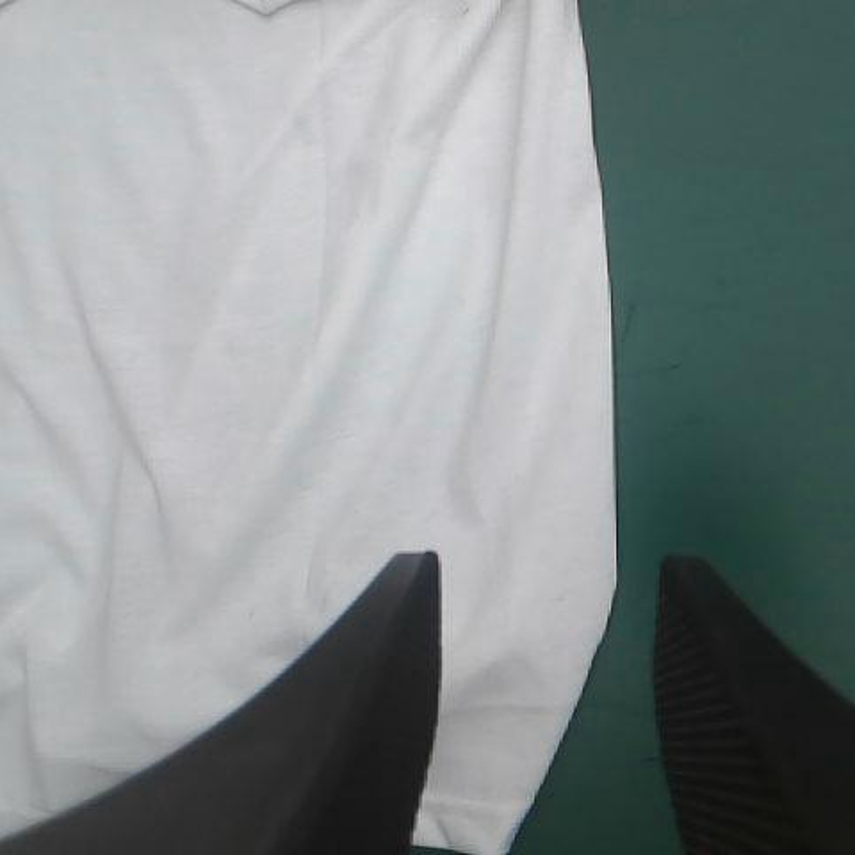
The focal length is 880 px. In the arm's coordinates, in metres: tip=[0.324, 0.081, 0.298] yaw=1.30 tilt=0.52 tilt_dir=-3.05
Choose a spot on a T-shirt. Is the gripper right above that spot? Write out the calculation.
T-shirt: pixel (273, 321)
Where the gripper would land: (649, 539)
Gap right in the image: about -0.154 m
Gap up in the image: about 0.084 m
Image right, in the arm's axes = (cos(yaw), sin(yaw)) = (cos(1.30), sin(1.30)) = (0.267, 0.964)
Image up, in the arm's axes = (-sin(yaw), cos(yaw)) = (-0.964, 0.267)
Move = gap right * image right + gap up * image up = -0.154 * (0.267, 0.964) + 0.084 * (-0.964, 0.267) = (-0.122, -0.126) m
New position = tip + move = (0.324, 0.081) + (-0.122, -0.126) = (0.202, -0.045) m
Distance to move = sqrt((-0.122)^2 + (-0.126)^2) = 0.175 m
Lined up (within 0.02 m)? 0.175 >= 0.02, so no
